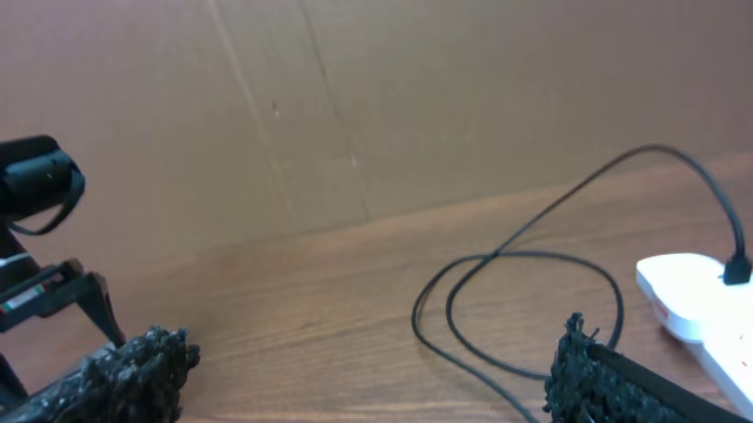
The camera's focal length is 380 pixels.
The black plug closer than 0.2 m to the fingertips?
a. Yes
b. No
Answer: b
